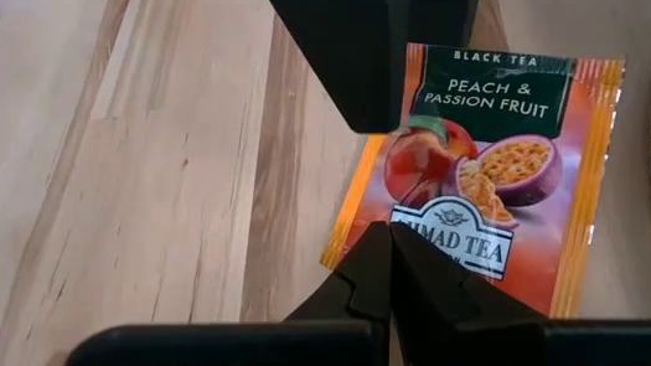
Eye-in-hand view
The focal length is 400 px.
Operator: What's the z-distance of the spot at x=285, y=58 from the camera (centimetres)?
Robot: 15.5 centimetres
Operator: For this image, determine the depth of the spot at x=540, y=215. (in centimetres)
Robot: 9.8 centimetres
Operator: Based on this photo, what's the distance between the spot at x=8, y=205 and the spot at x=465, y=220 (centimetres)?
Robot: 18.4 centimetres
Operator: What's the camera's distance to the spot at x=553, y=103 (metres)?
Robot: 0.104 metres
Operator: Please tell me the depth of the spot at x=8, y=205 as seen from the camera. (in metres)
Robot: 0.177 metres
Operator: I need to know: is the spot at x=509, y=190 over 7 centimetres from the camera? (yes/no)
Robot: yes
